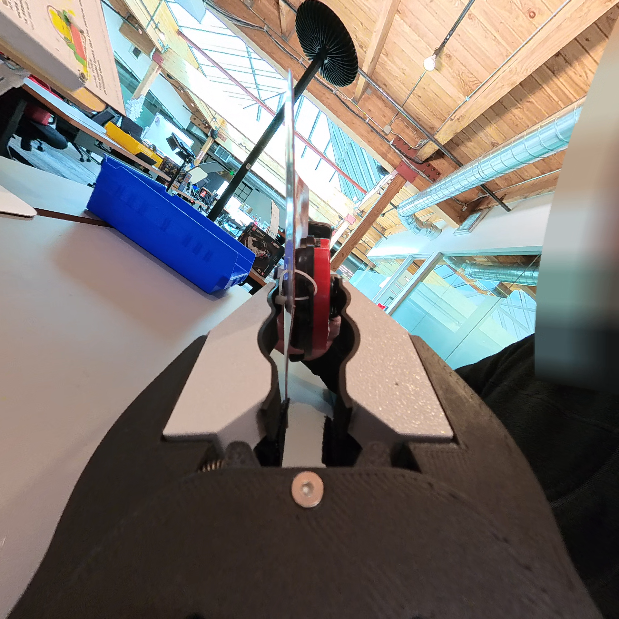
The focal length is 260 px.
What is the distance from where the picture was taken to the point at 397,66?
3070 mm

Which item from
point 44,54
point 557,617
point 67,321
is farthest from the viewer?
point 44,54

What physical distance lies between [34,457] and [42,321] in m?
0.123

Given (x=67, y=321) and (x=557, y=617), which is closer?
(x=557, y=617)

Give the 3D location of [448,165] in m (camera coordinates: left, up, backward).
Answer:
(-2.041, 2.116, -3.818)

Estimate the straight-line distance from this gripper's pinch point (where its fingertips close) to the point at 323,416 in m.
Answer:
0.304

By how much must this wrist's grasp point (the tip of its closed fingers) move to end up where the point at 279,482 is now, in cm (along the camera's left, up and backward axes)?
(0.6, -4.9, 10.2)

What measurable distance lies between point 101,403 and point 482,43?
367.8cm

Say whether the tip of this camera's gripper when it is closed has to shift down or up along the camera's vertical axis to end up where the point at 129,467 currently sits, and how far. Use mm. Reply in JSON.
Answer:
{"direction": "down", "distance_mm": 50}

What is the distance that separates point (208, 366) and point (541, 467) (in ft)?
1.144

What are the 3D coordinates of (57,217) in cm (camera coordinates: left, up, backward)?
(36.4, 13.3, -37.5)

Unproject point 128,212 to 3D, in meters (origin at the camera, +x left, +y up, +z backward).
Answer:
(0.329, 0.175, -0.472)

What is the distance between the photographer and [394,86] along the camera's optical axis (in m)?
3.357

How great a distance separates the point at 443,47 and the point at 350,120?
61.79 inches

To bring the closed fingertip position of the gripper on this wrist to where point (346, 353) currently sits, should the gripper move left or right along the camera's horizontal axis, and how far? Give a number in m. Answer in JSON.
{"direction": "right", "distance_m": 0.060}

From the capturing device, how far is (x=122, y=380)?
0.691 ft

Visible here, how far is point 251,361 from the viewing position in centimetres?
8.2

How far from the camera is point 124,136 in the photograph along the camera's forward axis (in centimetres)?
216.5

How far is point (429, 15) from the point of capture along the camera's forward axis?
2422 mm

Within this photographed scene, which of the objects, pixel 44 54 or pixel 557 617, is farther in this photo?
pixel 44 54

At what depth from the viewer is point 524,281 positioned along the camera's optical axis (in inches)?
135.53

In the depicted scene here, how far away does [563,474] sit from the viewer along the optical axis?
245 mm

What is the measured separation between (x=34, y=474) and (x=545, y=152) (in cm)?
282.3

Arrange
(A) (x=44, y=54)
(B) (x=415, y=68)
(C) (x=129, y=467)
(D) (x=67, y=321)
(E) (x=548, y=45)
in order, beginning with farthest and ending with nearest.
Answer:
(B) (x=415, y=68) → (E) (x=548, y=45) → (A) (x=44, y=54) → (D) (x=67, y=321) → (C) (x=129, y=467)

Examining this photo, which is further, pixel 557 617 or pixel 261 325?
pixel 261 325

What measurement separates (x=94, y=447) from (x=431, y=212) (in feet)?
18.524

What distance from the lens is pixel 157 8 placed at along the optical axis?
4.616m
